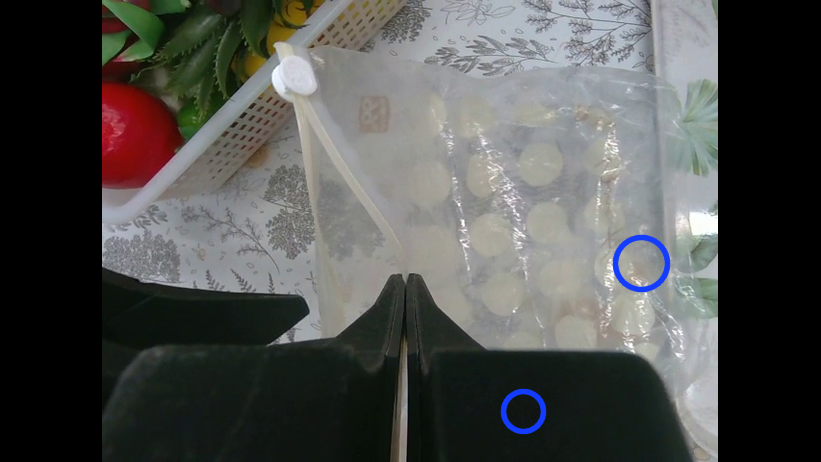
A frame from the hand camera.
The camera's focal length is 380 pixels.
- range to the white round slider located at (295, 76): 14.5 centimeters
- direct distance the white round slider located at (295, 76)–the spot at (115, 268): 39.7 centimeters
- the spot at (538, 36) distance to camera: 31.5 centimeters
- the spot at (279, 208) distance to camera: 36.5 centimeters
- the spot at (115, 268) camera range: 41.0 centimeters
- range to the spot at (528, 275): 29.9 centimeters
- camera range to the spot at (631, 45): 29.7 centimeters
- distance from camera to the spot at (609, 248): 29.1 centimeters
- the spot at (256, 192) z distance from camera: 37.2 centimeters
